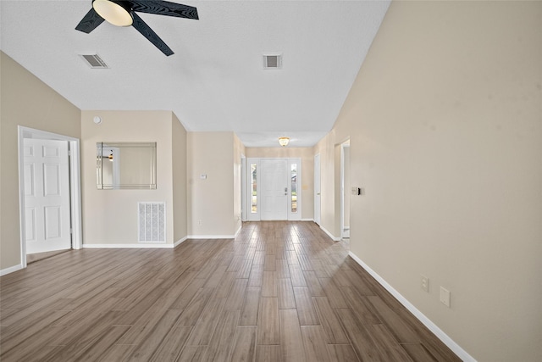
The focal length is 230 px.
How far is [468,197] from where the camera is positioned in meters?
1.65

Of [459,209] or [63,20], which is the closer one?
[459,209]

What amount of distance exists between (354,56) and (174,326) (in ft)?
12.4

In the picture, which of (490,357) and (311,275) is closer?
(490,357)

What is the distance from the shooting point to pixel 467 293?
1.66 metres

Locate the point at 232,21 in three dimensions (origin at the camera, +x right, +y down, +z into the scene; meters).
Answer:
(-0.45, -1.88, 2.74)

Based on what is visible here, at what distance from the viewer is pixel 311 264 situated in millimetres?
3615

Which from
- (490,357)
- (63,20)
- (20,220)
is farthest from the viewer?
(20,220)

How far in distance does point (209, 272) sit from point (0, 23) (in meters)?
4.03

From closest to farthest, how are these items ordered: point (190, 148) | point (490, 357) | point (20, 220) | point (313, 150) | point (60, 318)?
point (490, 357) < point (60, 318) < point (20, 220) < point (190, 148) < point (313, 150)

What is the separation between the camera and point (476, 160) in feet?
5.22

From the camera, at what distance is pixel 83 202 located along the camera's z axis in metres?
4.51

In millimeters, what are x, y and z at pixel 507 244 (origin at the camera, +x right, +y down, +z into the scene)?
(1419, 381, 1393)

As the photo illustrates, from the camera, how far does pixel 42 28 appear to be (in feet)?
9.41

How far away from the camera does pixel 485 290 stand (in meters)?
1.53

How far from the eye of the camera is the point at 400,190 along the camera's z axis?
252 centimetres

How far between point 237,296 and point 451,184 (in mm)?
2337

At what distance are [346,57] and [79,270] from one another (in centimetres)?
489

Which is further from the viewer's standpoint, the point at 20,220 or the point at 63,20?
the point at 20,220

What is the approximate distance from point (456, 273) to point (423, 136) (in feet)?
3.84

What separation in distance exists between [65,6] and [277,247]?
14.8ft

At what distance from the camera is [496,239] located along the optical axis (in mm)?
1458

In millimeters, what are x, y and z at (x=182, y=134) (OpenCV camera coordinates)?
(-1928, -1015, 5062)
